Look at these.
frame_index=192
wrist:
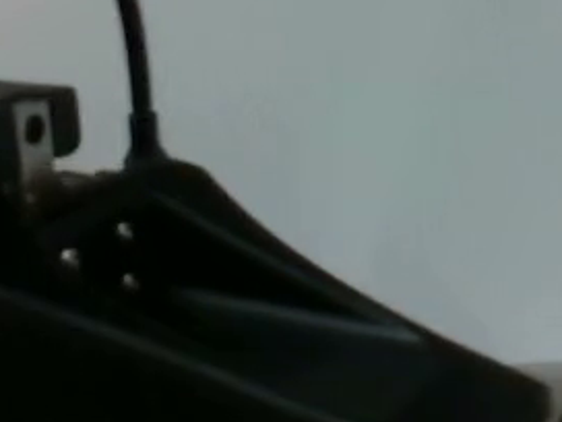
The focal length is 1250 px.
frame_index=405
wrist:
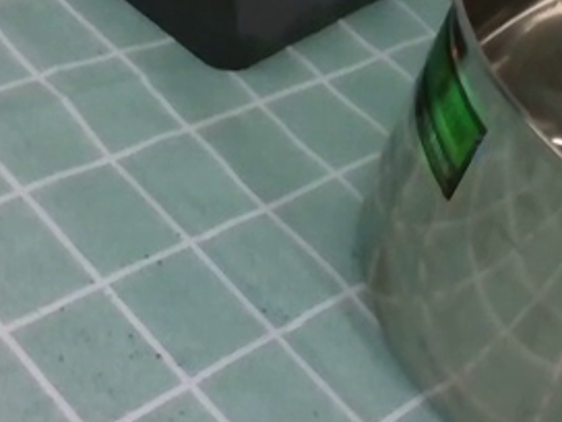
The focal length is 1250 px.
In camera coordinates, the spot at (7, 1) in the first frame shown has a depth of 634 mm.
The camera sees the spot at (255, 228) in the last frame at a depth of 476 mm.
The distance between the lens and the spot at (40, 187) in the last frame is 458 mm.
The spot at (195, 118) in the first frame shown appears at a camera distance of 620 mm.
